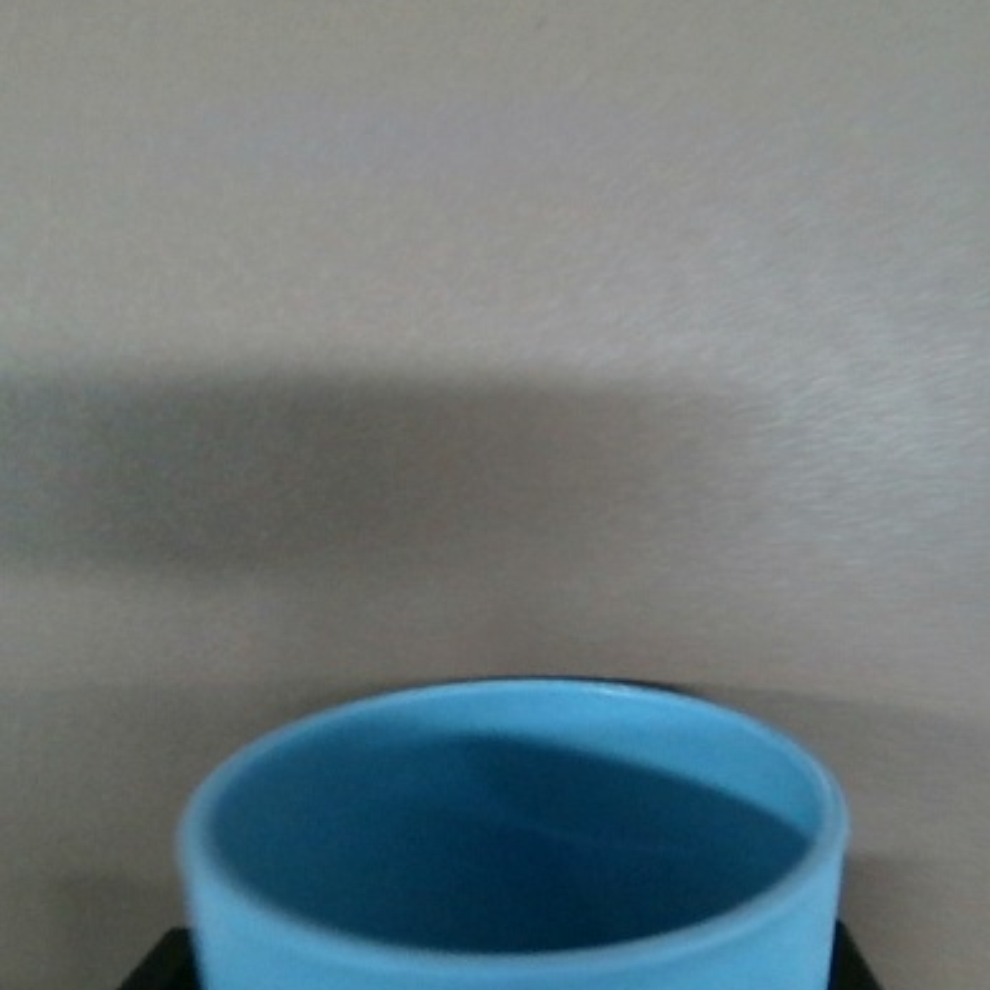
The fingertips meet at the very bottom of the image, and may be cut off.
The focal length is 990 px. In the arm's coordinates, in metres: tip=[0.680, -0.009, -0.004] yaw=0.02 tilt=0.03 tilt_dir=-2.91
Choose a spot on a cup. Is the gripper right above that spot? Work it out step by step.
Cup: at (519, 925)
Going straight down, the gripper lands at: (510, 942)
Offset right in the image ≈ 0.001 m
Offset up in the image ≈ 0.005 m
Image right, in the arm's axes = (cos(yaw), sin(yaw)) = (cos(0.02), sin(0.02)) = (1.000, 0.020)
Image up, in the arm's axes = (-sin(yaw), cos(yaw)) = (-0.020, 1.000)
Move = offset right · image right + offset up · image up = 0.001 · (1.000, 0.020) + 0.005 · (-0.020, 1.000) = (0.001, 0.005) m
Goal = tip + move = (0.680, -0.009) + (0.001, 0.005) = (0.681, -0.004) m
Length of the move = √(0.001² + 0.005²) = 0.005 m
Lined up (within 0.02 m)? 0.005 < 0.02, so yes
